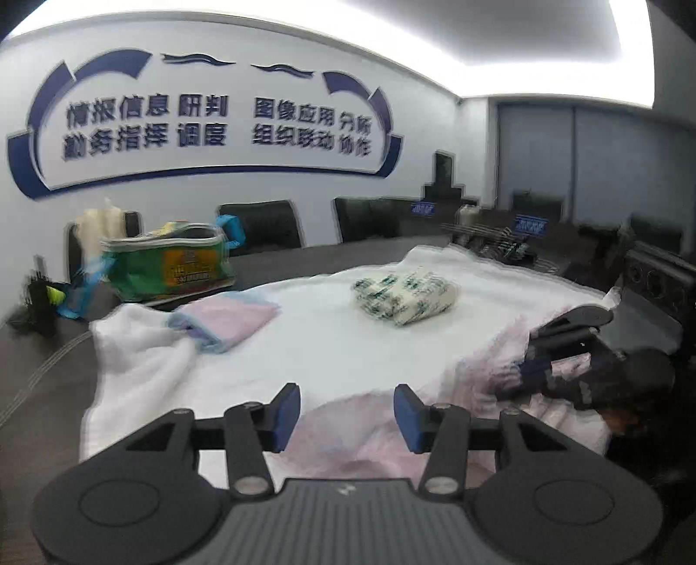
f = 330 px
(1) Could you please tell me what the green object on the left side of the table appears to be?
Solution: It appears to be a green bag or soft container with a light-coloured rim and a yellow-orange label.
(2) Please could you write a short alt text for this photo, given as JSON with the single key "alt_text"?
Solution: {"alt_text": "A robot gripper's view of cloths on a white-covered table in a meeting room with large Chinese lettering on the wall."}
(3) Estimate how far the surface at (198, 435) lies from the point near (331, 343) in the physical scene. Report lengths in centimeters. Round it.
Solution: 37
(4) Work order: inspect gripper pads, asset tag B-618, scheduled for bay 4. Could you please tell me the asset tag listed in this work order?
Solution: B-618
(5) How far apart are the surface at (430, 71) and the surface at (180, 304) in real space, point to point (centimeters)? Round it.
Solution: 419
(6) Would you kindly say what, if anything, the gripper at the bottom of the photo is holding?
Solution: The gripper's jaws are open and don't appear to be holding anything.
